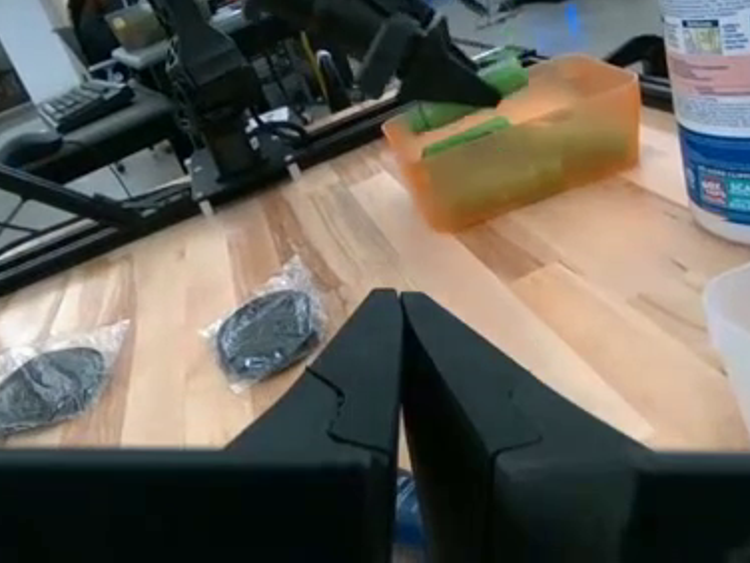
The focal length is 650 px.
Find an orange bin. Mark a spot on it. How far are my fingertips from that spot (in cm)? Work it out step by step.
Where the fingertips would meet: pixel (400, 317), depth ≈ 10.9 cm
Orange bin: pixel (565, 144), depth ≈ 48.1 cm
Forward = object depth − fingertip depth = 48.1 − 10.9 = 37.2 cm
Right of the fingertips ≈ 15.9 cm
Down from the fingertips ≈ -6.5 cm
Distance = √(forward² + right² + down²) = √(37.2² + 15.9² + (-6.5)²) = 41.0 cm
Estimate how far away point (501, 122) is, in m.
0.583
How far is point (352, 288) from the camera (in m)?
0.478
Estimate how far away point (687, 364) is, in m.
0.308
